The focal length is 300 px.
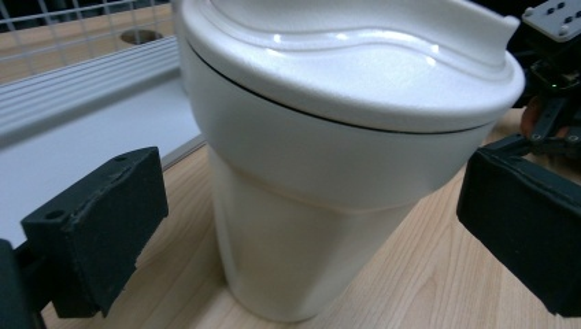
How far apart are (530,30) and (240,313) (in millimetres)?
333

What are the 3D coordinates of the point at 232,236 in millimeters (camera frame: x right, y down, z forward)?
(-22, 28, 116)

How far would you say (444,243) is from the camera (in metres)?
0.214

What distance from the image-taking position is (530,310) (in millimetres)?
185

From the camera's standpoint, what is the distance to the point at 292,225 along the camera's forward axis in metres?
0.092

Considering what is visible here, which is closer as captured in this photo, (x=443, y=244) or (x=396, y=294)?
(x=396, y=294)

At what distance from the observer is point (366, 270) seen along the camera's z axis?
0.187 metres

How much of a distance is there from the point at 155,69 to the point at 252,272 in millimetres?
237

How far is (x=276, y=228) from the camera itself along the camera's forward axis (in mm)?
95

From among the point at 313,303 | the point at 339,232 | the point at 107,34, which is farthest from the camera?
the point at 107,34

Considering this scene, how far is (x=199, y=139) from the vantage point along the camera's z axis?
229 millimetres

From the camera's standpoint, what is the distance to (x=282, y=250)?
10.3cm

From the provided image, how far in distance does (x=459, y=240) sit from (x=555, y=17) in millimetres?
203

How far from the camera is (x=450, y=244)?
0.214m

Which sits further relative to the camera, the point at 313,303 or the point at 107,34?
the point at 107,34

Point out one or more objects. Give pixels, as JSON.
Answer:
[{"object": "cup", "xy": [322, 178]}]

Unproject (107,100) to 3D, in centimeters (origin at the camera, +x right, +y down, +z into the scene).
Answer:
(-14.6, -5.1, 23.7)

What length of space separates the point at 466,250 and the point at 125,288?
0.726 ft
